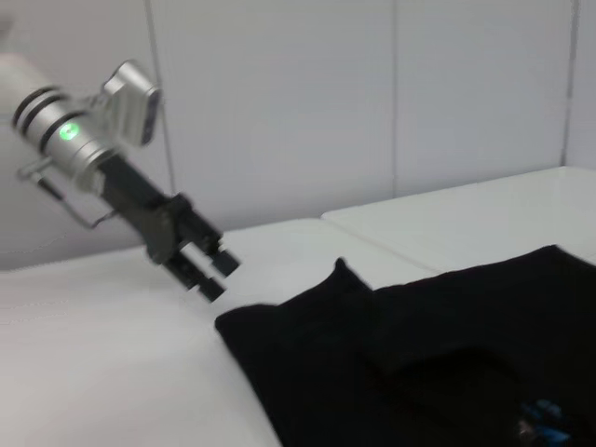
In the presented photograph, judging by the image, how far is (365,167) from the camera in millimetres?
989

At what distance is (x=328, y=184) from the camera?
3.163ft

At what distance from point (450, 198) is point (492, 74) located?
0.861ft

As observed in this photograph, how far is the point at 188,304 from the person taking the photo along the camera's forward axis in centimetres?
59.5

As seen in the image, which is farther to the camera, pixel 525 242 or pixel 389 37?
pixel 389 37

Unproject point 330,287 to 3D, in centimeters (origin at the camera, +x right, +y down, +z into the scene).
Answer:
(2.8, 6.7, 60.0)

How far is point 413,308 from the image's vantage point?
0.553 meters

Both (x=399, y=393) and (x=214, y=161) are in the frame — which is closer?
(x=399, y=393)

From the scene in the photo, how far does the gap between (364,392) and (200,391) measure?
0.126m

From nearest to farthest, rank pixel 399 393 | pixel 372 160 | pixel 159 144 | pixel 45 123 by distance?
pixel 399 393 < pixel 45 123 < pixel 159 144 < pixel 372 160

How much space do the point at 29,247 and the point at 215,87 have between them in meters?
0.343

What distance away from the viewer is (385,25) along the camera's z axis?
0.928 metres

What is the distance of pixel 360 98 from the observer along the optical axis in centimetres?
94.6

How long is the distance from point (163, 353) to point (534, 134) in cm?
91.8

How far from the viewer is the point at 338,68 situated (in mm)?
913

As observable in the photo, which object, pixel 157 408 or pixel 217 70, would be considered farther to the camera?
pixel 217 70

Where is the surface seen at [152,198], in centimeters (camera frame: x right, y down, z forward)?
(-14.1, -2.4, 52.6)

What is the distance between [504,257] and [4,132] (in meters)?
0.651

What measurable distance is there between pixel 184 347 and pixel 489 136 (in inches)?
31.44

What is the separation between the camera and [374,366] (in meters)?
0.454

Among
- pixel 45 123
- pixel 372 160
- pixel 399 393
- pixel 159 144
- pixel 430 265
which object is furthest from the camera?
pixel 372 160

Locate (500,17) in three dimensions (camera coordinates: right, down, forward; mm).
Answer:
(354, -374, 1027)

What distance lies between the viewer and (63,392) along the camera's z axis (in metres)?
0.445
